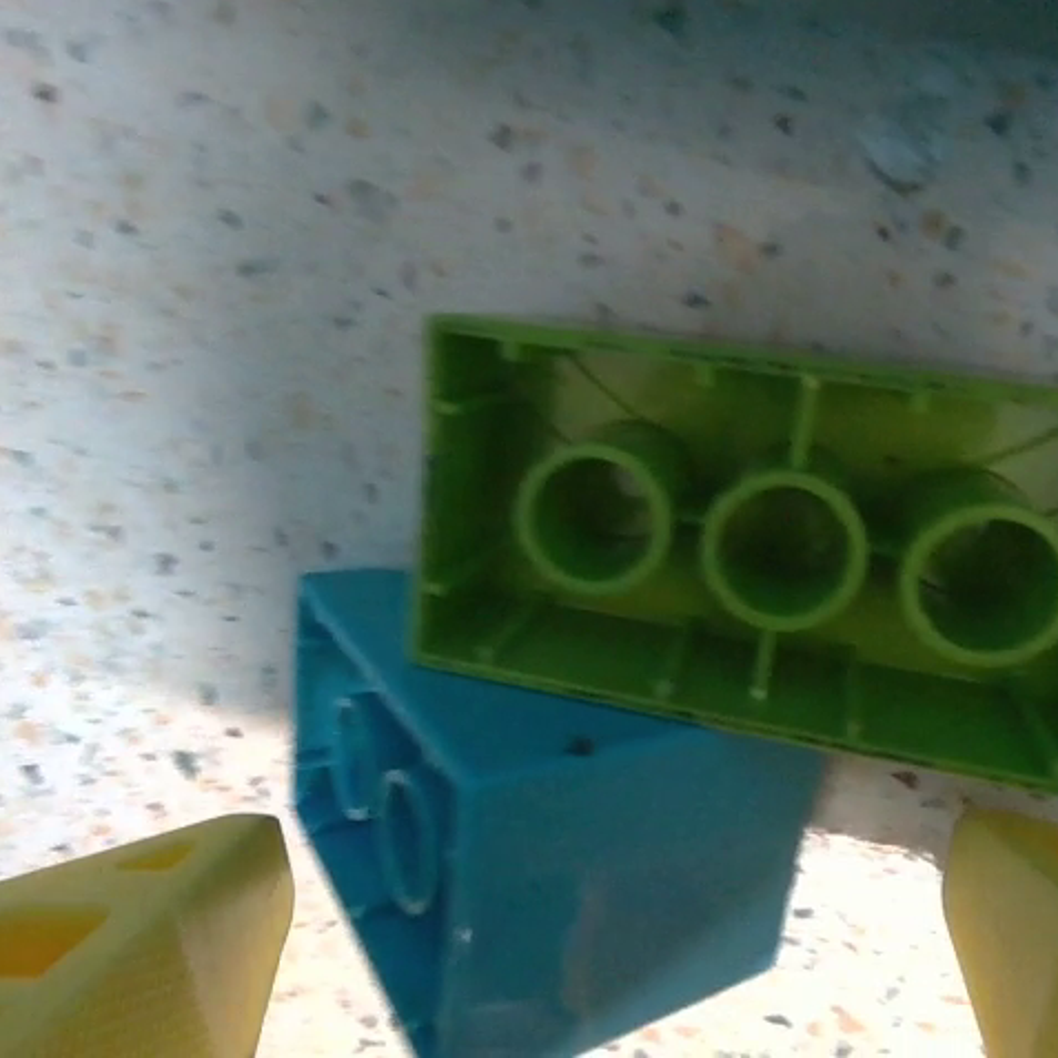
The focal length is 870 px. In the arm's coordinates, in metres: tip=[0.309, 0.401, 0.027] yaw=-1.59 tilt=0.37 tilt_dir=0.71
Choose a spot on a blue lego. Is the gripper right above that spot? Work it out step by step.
Blue lego: pixel (577, 881)
Going straight down, the gripper lands at: (614, 857)
Error right in the picture ≈ 0.001 m
Error up in the picture ≈ 0.009 m, after correcting for the viewing angle (in raw pixels, the point is below the landing spot)
Picture right, in the arm's axes = (cos(yaw), sin(yaw)) = (cos(-1.59), sin(-1.59)) = (-0.019, -1.000)
Picture up, in the arm's axes = (-sin(yaw), cos(yaw)) = (1.000, -0.019)
Move = error right × picture right + error up × picture up = 0.001 × (-0.019, -1.000) + 0.009 × (1.000, -0.019) = (0.009, -0.001) m
Goal = tip + move = (0.309, 0.401) + (0.009, -0.001) = (0.318, 0.400) m
Distance to move = √(0.009² + (-0.001)²) = 0.009 m
Lined up (within 0.02 m)? 0.009 < 0.02, so yes
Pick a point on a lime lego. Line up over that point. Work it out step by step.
Lime lego: pixel (821, 548)
Going straight down, the gripper lands at: (614, 857)
Error right in the picture ≈ 0.020 m
Error up in the picture ≈ 0.034 m
Picture right, in the arm's axes = (cos(yaw), sin(yaw)) = (cos(-1.59), sin(-1.59)) = (-0.019, -1.000)
Picture up, in the arm's axes = (-sin(yaw), cos(yaw)) = (1.000, -0.019)
Move = error right × picture right + error up × picture up = 0.020 × (-0.019, -1.000) + 0.034 × (1.000, -0.019) = (0.034, -0.021) m
Goal = tip + move = (0.309, 0.401) + (0.034, -0.021) = (0.343, 0.380) m
Distance to move = √(0.034² + (-0.021)²) = 0.040 m
Lined up already (within 0.02 m)? 0.040 ≥ 0.02, so no
